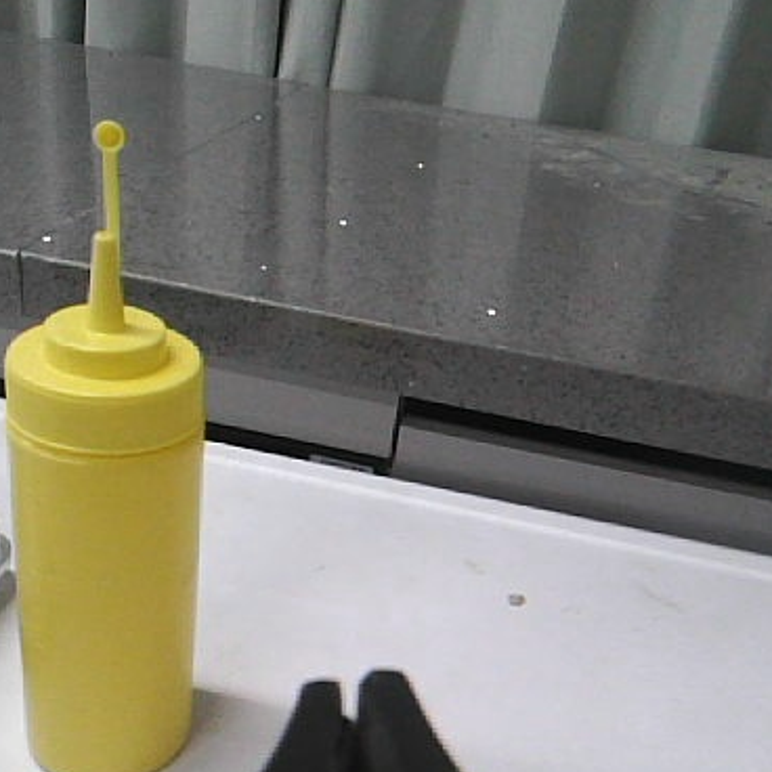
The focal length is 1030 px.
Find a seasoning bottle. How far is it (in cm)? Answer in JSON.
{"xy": [103, 382], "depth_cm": 31.1}
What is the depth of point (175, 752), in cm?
39.4
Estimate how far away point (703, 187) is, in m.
0.888
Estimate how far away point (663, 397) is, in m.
0.532
